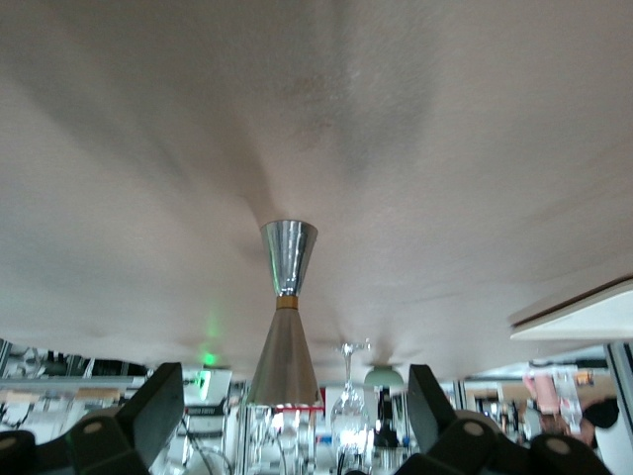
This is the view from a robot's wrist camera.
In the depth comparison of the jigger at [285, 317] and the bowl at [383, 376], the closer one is the jigger.
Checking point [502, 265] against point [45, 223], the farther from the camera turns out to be point [502, 265].
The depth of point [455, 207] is 24 centimeters.
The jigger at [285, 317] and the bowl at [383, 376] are 106 centimeters apart.
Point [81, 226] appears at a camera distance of 26 centimeters.
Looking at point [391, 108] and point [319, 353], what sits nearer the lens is point [391, 108].
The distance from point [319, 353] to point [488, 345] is 37 centimeters.
